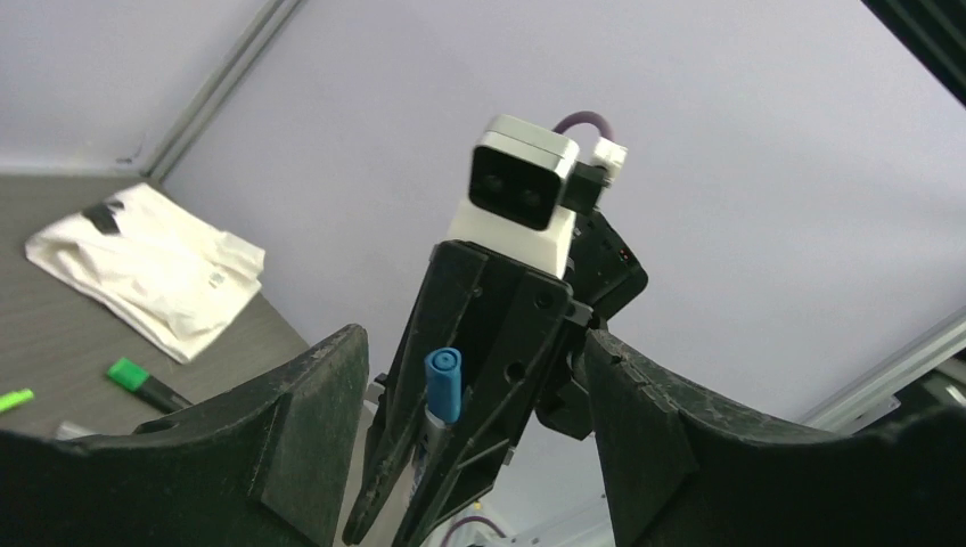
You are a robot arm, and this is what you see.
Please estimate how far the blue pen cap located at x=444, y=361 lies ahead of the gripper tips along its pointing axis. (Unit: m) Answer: approximately 0.011 meters
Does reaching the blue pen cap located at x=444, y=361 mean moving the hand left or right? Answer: left
